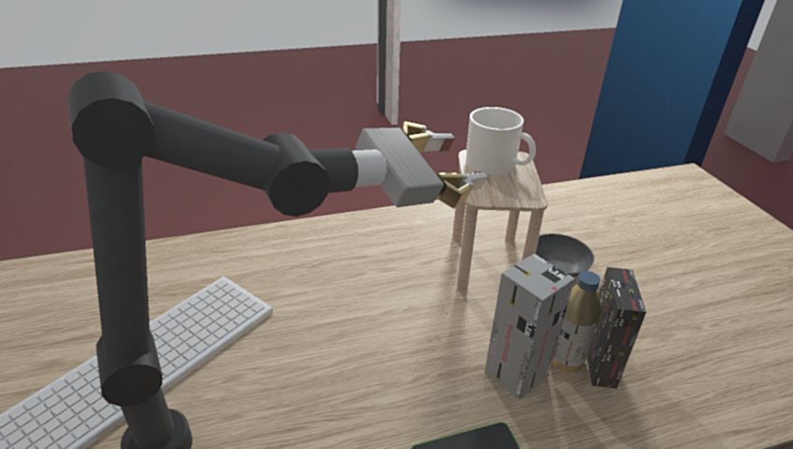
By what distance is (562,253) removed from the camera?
1102mm

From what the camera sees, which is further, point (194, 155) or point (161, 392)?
point (161, 392)

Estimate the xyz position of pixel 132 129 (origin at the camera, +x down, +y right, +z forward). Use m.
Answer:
(-0.081, -0.225, 0.478)

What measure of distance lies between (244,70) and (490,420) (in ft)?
14.005

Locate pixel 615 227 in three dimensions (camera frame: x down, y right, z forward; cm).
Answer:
(0.7, 46.6, 119.1)

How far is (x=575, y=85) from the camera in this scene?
14.618 ft

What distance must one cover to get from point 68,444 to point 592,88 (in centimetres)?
439.5

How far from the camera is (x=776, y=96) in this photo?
338.0cm

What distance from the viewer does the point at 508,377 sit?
0.821 metres

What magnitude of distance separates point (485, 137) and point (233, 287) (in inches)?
19.99

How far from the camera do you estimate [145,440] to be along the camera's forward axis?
69.2 centimetres

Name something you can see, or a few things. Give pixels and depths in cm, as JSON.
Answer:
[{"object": "keyboard", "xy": [180, 352], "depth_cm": 85.9}]

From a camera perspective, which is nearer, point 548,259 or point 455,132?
point 548,259

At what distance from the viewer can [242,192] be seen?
303.5 cm

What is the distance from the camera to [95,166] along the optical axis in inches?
19.53

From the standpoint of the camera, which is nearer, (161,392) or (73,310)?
(161,392)

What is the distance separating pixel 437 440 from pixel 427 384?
9.9 cm

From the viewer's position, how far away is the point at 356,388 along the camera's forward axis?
832 mm
